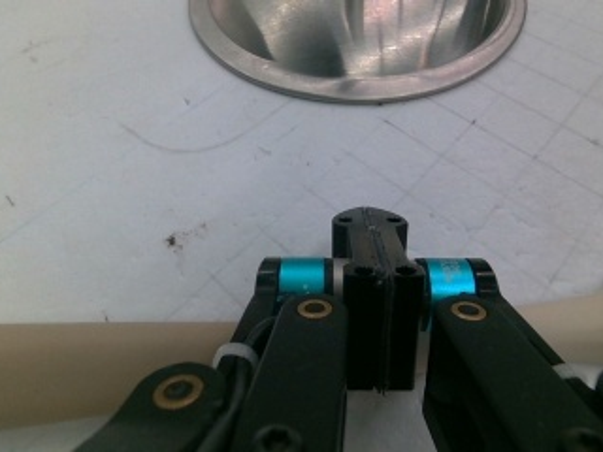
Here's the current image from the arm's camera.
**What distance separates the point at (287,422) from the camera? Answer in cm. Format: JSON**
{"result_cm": 4.7}

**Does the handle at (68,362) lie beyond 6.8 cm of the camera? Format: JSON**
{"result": true}

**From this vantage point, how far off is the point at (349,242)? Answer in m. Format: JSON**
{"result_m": 0.084}

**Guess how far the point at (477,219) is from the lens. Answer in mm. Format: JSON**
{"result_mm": 120}

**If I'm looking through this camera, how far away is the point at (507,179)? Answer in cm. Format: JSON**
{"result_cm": 12.6}

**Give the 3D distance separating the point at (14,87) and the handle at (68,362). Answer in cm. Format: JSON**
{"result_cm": 12.8}

